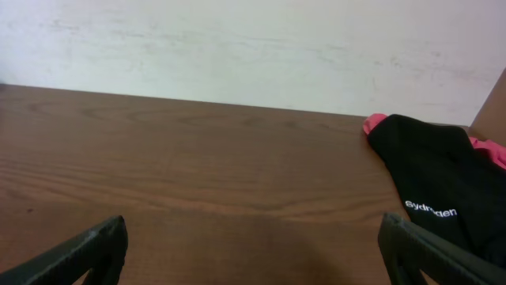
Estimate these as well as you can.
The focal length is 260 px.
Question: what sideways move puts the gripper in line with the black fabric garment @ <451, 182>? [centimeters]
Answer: 29.2 cm right.

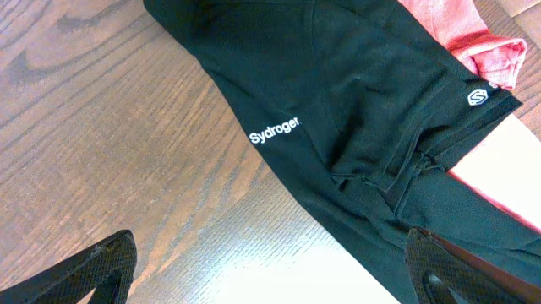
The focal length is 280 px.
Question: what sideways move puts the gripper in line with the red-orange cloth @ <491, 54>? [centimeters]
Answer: 23.5 cm right.

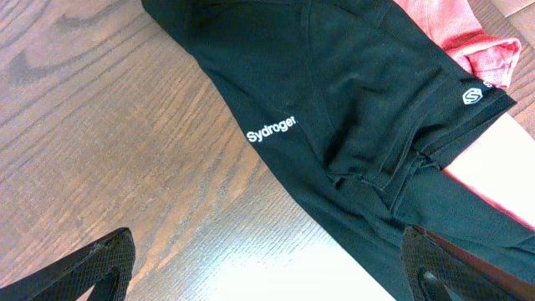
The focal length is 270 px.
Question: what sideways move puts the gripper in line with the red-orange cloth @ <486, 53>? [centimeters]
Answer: 23.5 cm right.

